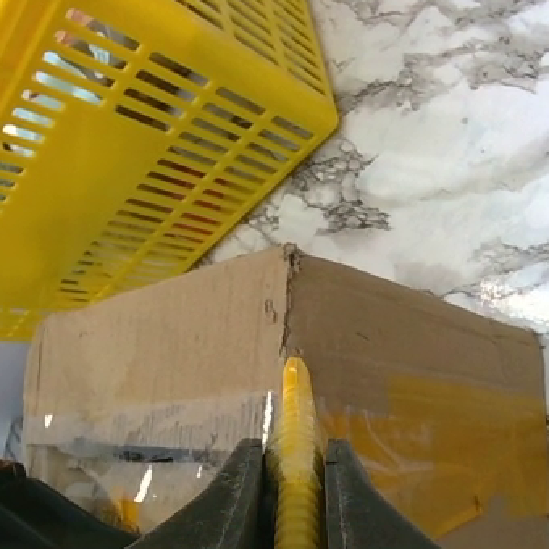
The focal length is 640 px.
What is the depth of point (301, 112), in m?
0.442
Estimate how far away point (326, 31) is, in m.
0.506
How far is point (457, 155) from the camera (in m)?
0.397
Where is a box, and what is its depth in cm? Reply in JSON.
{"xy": [149, 381], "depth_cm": 27.7}
